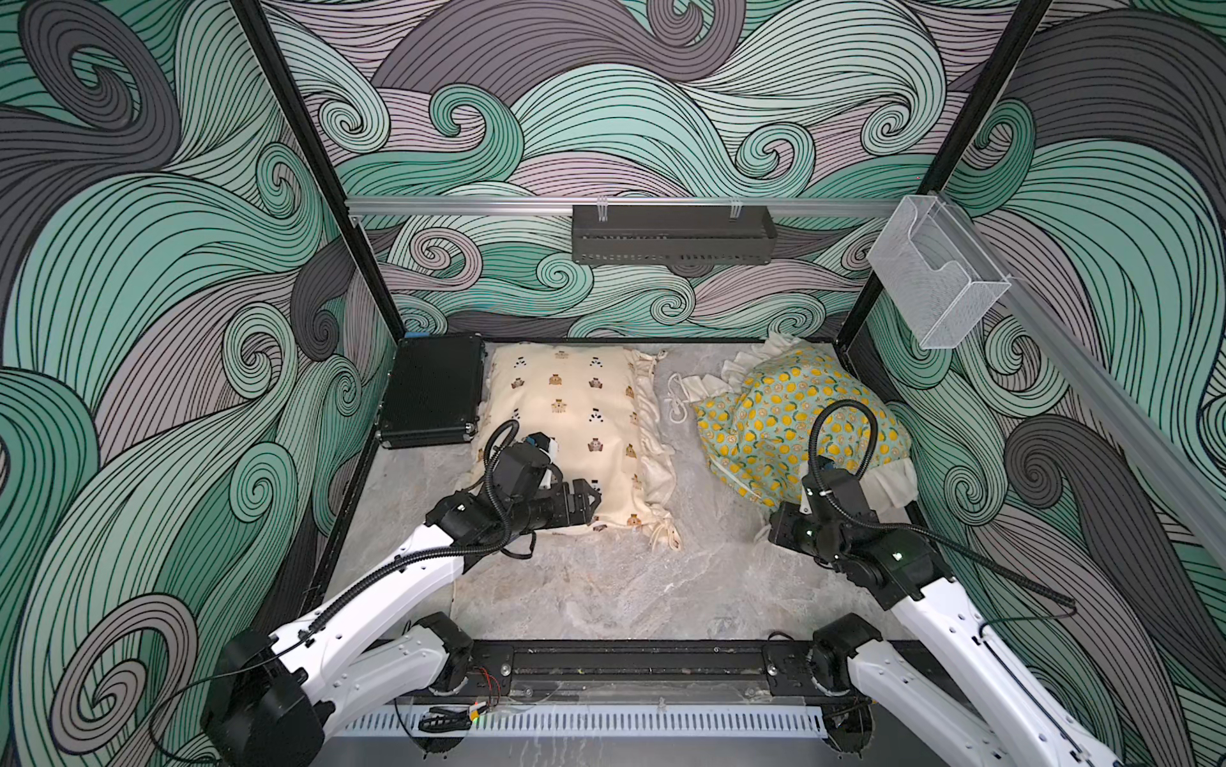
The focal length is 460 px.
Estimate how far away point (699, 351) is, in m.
1.22
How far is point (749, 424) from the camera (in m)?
1.00
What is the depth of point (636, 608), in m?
0.81
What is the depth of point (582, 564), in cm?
86.5
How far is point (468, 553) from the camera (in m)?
0.54
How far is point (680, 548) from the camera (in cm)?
87.7
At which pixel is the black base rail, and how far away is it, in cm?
(645, 668), 76.0 cm
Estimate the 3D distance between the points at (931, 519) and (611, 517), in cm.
66.8
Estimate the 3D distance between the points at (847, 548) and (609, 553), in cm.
44.1
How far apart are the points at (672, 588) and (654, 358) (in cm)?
52.6
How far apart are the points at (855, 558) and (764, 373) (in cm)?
54.7
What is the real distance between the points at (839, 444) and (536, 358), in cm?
64.8
